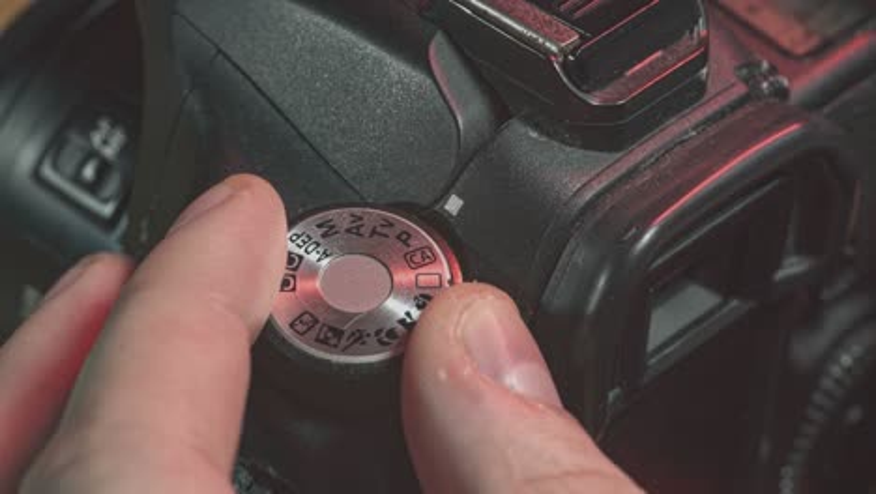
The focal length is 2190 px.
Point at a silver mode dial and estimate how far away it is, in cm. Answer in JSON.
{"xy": [358, 283], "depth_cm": 23.2}
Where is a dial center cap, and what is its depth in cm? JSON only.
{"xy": [356, 283], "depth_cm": 23.2}
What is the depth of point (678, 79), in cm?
24.0
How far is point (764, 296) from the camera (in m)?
0.26
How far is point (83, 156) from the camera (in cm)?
29.8
